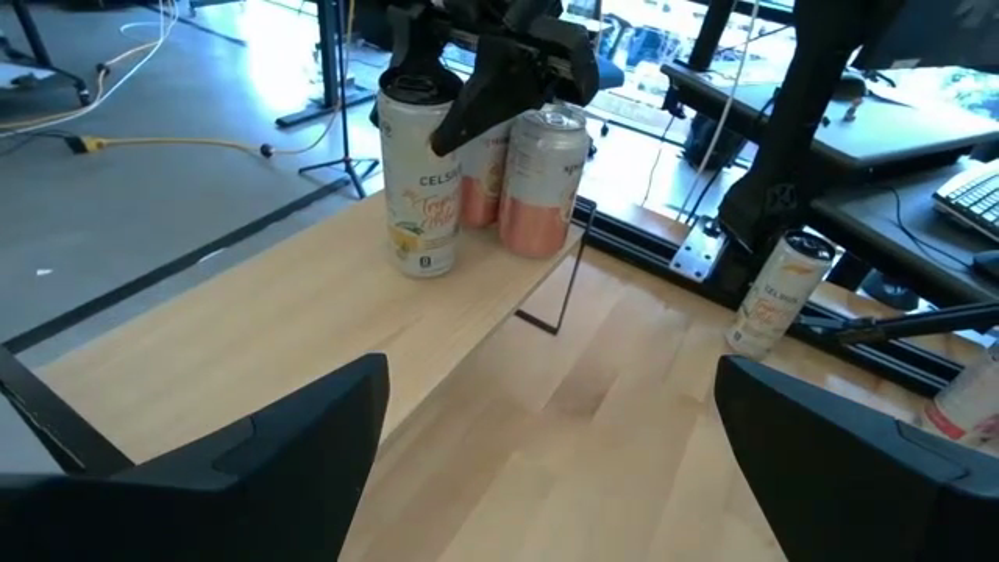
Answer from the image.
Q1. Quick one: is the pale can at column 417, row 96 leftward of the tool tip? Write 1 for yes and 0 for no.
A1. 1

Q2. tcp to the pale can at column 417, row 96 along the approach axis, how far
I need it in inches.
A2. The pale can at column 417, row 96 is 10.0 in ahead.

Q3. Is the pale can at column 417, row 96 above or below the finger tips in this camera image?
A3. The pale can at column 417, row 96 appears above the finger tips in the camera image.

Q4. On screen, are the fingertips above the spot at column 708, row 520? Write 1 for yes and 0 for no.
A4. 1.

